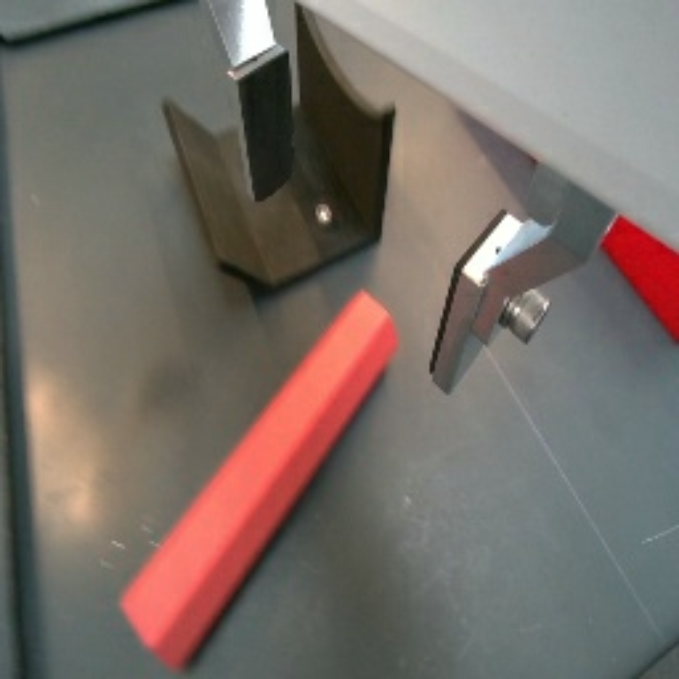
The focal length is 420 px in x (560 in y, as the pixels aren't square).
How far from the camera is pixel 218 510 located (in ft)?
0.561

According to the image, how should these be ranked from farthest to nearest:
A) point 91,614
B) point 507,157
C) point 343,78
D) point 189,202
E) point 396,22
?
point 507,157
point 189,202
point 343,78
point 91,614
point 396,22

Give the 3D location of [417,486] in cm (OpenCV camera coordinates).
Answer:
(4.3, 5.5, 20.5)

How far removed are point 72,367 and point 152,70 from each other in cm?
22.1

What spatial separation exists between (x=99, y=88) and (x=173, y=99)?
65mm

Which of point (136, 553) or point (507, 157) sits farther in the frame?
point (507, 157)

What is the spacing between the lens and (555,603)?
0.602ft

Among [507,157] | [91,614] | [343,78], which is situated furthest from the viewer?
[507,157]

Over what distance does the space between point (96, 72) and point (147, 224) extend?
0.153 meters

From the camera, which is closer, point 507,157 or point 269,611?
point 269,611

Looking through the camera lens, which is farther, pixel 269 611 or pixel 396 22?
pixel 269 611

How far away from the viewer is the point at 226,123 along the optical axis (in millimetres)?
323

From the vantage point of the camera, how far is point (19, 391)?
0.226m

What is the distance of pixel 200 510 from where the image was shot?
17.1 cm

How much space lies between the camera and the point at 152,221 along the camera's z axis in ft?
0.916

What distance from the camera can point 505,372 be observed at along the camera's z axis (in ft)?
0.762

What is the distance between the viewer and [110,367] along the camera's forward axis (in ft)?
0.761

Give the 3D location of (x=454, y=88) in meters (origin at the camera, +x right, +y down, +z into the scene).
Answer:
(0.022, -0.033, 0.072)

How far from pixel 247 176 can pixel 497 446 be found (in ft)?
0.518

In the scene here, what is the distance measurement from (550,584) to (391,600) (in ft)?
0.240

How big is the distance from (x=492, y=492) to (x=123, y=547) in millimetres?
178

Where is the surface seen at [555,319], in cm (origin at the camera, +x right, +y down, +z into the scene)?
(13.5, -0.9, 24.8)

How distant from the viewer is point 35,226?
27.6 centimetres
